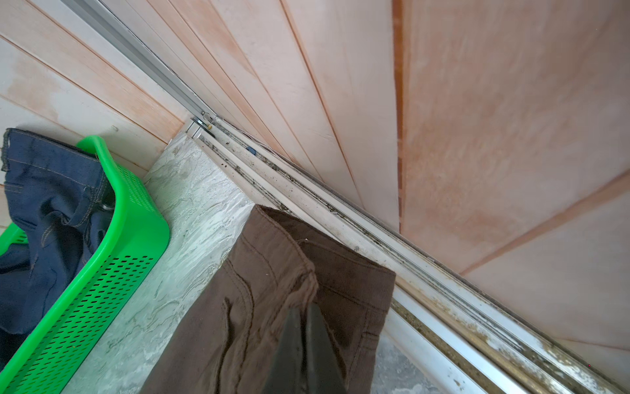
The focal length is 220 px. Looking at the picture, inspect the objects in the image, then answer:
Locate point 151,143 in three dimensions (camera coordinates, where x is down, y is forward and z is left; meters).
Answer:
(-0.096, 0.457, 0.306)

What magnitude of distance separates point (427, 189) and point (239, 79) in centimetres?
18.2

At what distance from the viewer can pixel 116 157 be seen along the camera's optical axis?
42.7 cm

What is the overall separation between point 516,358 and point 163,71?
570 millimetres

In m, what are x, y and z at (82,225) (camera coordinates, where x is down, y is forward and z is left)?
(0.045, 0.336, 0.331)

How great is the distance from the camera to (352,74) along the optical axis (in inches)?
3.90

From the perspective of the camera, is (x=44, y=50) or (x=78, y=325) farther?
(x=44, y=50)

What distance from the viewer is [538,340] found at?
0.612 feet

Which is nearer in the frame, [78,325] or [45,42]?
[78,325]

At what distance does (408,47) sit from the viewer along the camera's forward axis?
71 mm

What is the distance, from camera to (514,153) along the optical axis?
76mm

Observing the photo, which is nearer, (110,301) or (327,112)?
(327,112)

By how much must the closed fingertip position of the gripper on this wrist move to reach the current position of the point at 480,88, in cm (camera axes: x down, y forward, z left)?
(-8.0, -2.8, -5.6)

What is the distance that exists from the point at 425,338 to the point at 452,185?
0.153 metres

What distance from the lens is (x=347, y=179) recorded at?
0.231m

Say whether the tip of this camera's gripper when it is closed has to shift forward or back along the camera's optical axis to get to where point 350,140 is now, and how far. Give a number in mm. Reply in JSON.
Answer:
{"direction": "forward", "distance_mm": 59}

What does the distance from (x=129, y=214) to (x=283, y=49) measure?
0.912ft

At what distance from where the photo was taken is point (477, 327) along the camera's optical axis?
0.663ft

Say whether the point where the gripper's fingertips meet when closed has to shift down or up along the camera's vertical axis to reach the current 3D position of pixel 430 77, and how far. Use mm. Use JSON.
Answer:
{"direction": "up", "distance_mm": 87}

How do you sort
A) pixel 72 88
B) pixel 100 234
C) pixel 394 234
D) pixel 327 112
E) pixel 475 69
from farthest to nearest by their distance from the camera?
pixel 72 88 → pixel 100 234 → pixel 394 234 → pixel 327 112 → pixel 475 69

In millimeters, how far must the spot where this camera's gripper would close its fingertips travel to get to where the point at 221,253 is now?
222

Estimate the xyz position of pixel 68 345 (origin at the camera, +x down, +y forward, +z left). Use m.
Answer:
(0.183, 0.282, 0.296)

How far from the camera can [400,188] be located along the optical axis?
0.162 meters

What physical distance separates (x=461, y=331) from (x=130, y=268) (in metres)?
0.385

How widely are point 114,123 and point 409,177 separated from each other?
0.498 meters

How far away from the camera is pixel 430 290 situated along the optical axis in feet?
0.741

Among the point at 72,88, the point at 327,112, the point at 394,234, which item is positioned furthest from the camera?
the point at 72,88
